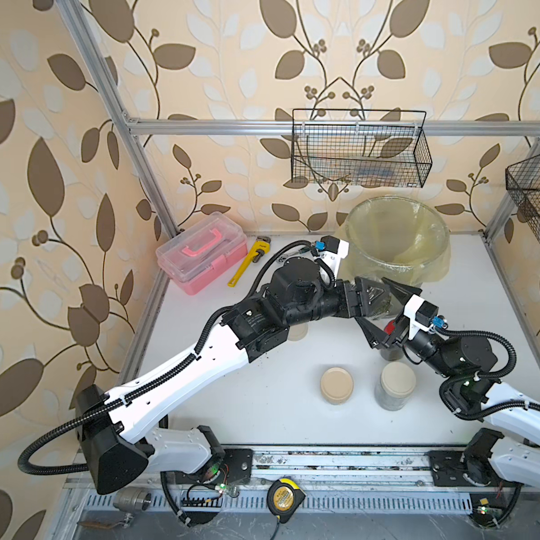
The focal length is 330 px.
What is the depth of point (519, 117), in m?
0.926
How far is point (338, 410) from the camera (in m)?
0.837
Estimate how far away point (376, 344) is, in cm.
61.4
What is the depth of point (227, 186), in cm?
110.5
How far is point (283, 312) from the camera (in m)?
0.504
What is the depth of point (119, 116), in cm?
89.8
